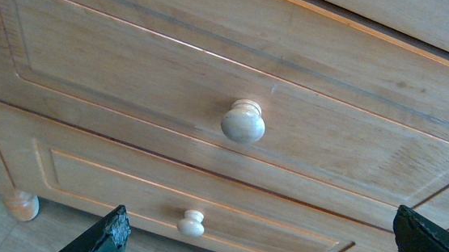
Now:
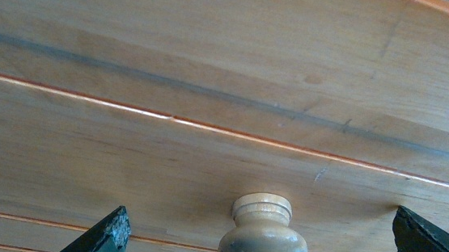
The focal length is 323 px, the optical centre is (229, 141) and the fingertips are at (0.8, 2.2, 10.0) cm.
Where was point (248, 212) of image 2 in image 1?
[237, 107]
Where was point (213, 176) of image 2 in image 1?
[221, 86]
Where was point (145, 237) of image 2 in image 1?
[182, 132]
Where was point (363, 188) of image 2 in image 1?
[296, 99]
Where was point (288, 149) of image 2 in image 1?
[257, 71]
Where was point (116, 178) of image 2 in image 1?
[174, 83]
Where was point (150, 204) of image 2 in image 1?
[188, 104]
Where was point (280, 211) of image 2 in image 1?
[254, 108]
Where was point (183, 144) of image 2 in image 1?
[208, 65]
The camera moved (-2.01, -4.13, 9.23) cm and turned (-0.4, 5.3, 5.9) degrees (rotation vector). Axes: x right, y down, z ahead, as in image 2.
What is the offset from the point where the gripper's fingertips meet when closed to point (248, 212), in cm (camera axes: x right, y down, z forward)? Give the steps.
Same point in image 1: (237, 107)
Lens distortion: small
With the camera's turn undone = (237, 107) rotated by (0.4, -5.3, -5.9) degrees = (203, 106)
Disparity in y = 106 − 212 = -106 px
Pixels from centre = 106 − 141 = -35 px
Depth = (focal length × move down − pixels from centre × move ahead) ÷ disparity = (323 × (-4.13) − (-35) × 9.23) ÷ (-106) = (-1333.99 − (-323.05)) ÷ (-106) = -1010.94 ÷ (-106) = 9.5 cm
Right of the camera = (x − centre x) × depth ÷ focal length = (248 − 229) × 9.5 ÷ 323 = 0.6 cm
Down from the camera = (y − centre y) × depth ÷ focal length = (212 − 141) × 9.5 ÷ 323 = 2.1 cm
From the fingertips = (right, down, depth) − fingertips = (0.6, 2.1, 9.5) − (0.8, 2.2, 10.0) = (-0.2, -0.1, -0.5) cm
Between the fingers? yes
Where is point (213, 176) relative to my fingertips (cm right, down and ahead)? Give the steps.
Same point in image 1: (221, 86)
Lens distortion: small
With the camera's turn undone = (221, 86) rotated by (0.4, -5.3, -5.9) degrees = (185, 86)
Disparity in y = 86 − 176 = -90 px
Pixels from centre = 86 − 141 = -55 px
Depth = (focal length × move down − pixels from centre × move ahead) ÷ disparity = (323 × (-4.13) − (-55) × 9.23) ÷ (-90) = (-1333.99 − (-507.65)) ÷ (-90) = -826.34 ÷ (-90) = 9.2 cm
Right of the camera = (x − centre x) × depth ÷ focal length = (213 − 229) × 9.2 ÷ 323 = -0.5 cm
Down from the camera = (y − centre y) × depth ÷ focal length = (176 − 141) × 9.2 ÷ 323 = 1.0 cm
From the fingertips = (right, down, depth) − fingertips = (-0.5, 1.0, 9.2) − (0.8, 2.2, 10.0) = (-1.3, -1.2, -0.8) cm
Between the fingers? maybe
